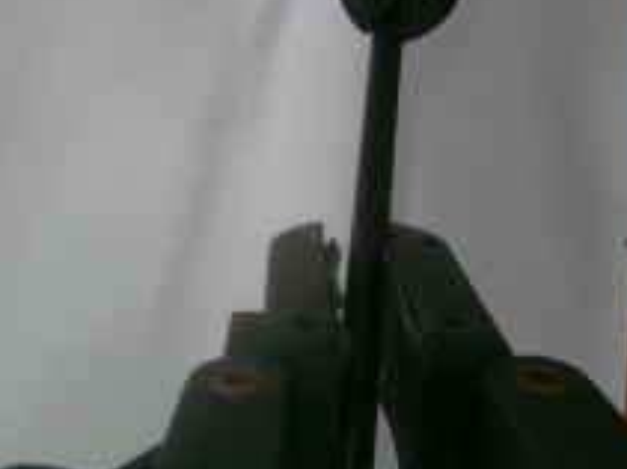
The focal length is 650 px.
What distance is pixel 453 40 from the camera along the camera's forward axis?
18.3cm

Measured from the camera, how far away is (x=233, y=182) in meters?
0.164

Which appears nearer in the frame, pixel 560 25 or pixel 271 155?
pixel 271 155

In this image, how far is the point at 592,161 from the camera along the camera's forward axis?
0.178 metres

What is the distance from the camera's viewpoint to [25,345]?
147 mm

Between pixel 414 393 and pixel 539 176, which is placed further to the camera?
pixel 539 176

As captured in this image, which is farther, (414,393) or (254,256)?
(254,256)

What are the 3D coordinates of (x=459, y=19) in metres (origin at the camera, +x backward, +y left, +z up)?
(-0.186, -0.041, 0.062)

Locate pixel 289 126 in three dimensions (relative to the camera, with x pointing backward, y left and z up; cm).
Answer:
(-17.0, 0.6, 2.9)

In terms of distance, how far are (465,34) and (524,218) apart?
56 mm

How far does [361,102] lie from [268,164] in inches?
1.22

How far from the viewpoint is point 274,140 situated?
6.63 inches

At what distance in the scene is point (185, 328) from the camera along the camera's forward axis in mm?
152

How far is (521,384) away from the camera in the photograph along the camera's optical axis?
71 mm

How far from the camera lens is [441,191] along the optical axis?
17.0 centimetres

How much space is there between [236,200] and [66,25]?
0.067 metres

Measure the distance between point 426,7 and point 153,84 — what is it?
0.078m

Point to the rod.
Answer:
[381, 135]
